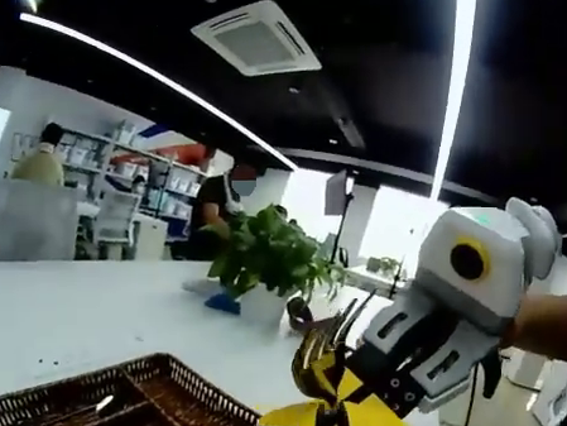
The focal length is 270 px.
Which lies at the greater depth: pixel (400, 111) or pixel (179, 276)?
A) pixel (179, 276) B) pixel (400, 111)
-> B)
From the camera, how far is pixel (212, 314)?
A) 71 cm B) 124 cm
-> A)
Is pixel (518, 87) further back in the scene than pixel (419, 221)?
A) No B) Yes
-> A)
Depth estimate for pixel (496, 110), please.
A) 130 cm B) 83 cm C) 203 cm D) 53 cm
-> C)
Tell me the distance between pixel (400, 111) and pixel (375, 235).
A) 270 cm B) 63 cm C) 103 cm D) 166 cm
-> A)
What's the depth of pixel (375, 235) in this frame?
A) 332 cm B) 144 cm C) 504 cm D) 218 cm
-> C)
